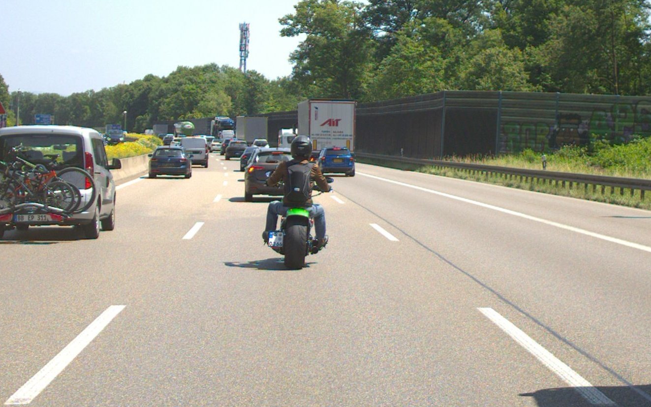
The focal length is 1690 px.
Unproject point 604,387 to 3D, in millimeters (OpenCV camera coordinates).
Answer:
(1806, 1181, 10944)

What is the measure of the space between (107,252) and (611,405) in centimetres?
1468

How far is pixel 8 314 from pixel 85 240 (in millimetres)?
11395

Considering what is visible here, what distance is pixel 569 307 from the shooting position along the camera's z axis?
16.6m

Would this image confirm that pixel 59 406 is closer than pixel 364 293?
Yes

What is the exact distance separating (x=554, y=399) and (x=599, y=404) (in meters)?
0.38

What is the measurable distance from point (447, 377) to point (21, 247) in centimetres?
1491

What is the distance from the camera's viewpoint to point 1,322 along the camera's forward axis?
14.4 metres

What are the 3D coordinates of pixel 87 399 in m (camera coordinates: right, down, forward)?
(-1.45, 1.18, 10.28)

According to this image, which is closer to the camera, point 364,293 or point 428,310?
point 428,310

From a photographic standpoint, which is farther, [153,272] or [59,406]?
[153,272]

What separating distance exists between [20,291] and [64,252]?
6491mm

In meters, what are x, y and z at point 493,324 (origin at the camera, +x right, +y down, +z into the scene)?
(1.47, 1.05, 14.78)

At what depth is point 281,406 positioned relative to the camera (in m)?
10.0

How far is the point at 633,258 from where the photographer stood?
24141mm

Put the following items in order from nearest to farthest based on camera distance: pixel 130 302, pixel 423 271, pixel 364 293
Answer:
pixel 130 302, pixel 364 293, pixel 423 271

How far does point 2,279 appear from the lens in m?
19.1

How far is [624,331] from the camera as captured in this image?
1437cm

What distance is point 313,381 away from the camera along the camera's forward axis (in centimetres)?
1102

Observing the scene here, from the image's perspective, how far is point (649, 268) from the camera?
21886 mm

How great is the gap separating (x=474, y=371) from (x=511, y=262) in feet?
37.7

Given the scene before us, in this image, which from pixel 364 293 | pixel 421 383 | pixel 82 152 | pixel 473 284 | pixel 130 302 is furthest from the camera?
pixel 82 152

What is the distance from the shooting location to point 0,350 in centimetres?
1257
